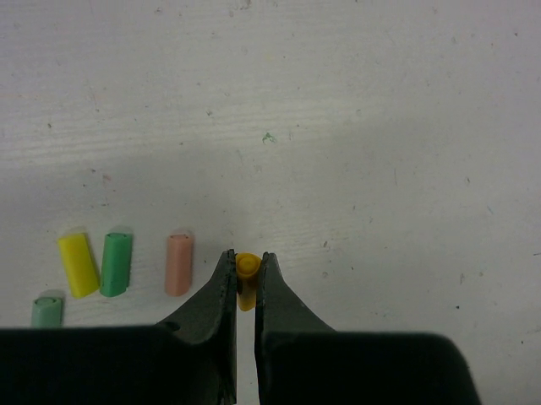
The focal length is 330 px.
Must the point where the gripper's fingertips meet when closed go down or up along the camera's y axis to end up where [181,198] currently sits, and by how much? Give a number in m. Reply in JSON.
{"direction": "up", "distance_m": 0.028}

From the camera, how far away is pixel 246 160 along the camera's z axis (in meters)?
0.177

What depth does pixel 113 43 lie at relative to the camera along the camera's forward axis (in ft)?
0.510

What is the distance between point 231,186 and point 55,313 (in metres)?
0.108

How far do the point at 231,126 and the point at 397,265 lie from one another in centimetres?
13.1

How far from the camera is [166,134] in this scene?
0.166 metres

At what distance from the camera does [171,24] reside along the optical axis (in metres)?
0.160

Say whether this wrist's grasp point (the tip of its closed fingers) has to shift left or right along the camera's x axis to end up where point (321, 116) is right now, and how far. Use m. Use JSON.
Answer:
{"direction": "right", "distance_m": 0.033}

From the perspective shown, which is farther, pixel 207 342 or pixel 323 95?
pixel 323 95

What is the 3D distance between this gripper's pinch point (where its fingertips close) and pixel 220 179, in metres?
0.051

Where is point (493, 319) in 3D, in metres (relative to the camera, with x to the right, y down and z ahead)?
(0.152, 0.080, 0.228)

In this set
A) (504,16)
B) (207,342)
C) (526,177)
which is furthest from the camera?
(526,177)

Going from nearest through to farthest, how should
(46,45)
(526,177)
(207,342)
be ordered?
(207,342)
(46,45)
(526,177)

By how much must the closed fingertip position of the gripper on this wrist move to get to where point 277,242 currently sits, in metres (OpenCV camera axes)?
(0.009, -0.003, 0.039)

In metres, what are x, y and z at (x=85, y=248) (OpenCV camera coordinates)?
(-0.095, 0.022, 0.163)

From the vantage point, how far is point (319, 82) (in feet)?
0.587

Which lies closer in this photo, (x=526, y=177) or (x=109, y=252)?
(x=109, y=252)

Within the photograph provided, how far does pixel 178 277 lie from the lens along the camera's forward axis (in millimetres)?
173

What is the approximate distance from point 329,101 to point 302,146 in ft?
0.095

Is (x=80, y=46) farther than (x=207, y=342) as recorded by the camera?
Yes

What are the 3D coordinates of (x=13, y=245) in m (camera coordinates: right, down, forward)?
(-0.128, 0.020, 0.159)

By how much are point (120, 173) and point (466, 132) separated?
7.93 inches

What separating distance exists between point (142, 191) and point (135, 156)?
1.8 cm

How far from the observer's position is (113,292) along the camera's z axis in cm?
16.3

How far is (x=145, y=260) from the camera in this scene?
0.173 metres

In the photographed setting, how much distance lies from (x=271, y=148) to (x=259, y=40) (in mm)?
56

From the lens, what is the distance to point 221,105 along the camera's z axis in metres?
0.170
